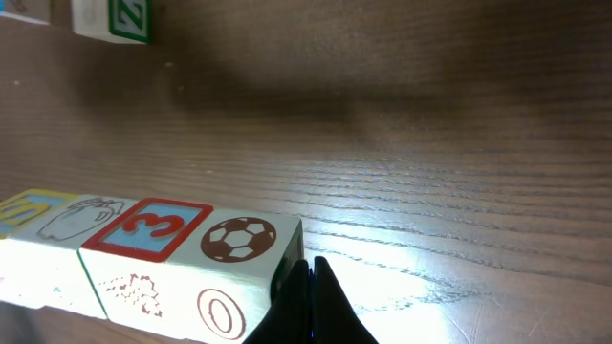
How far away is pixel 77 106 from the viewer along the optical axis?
0.243 m

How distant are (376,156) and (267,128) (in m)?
0.066

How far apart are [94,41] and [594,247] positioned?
0.322m

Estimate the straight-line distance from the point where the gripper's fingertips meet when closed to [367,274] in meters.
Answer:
0.091

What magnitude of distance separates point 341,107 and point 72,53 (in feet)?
0.716

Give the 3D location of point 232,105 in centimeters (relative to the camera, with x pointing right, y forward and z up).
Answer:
(-4.3, 19.0, 4.0)

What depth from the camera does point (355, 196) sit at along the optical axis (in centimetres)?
17.0

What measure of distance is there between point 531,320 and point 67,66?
0.345 meters

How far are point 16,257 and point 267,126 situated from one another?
0.404 ft

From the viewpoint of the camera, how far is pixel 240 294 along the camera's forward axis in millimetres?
81

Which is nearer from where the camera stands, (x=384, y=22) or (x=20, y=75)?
(x=384, y=22)

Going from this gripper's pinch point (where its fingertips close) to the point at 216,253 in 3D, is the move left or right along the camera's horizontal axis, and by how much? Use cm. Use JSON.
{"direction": "left", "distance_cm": 2.4}

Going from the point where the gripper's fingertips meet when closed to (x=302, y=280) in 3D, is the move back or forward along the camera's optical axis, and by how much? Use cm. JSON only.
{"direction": "back", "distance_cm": 1.8}

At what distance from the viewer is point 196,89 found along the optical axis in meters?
0.198

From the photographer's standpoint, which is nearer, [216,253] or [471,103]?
[216,253]

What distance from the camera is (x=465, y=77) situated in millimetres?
142

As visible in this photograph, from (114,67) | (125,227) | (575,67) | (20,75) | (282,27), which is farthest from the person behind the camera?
(20,75)

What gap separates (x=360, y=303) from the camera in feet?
0.589

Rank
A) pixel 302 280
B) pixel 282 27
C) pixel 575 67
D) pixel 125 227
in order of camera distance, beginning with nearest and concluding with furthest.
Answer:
pixel 302 280
pixel 125 227
pixel 575 67
pixel 282 27

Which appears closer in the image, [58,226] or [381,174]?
[58,226]

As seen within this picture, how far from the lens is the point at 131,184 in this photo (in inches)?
9.21

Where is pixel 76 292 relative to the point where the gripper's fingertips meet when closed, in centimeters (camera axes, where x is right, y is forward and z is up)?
(-7.4, 0.6, -0.5)

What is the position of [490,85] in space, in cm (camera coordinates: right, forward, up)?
(8.4, 13.9, 3.8)

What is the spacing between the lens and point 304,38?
167 mm

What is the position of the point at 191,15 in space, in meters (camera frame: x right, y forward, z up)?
(-0.069, 0.191, 0.096)

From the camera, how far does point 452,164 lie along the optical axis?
15.0cm

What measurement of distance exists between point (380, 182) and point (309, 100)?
0.059 metres
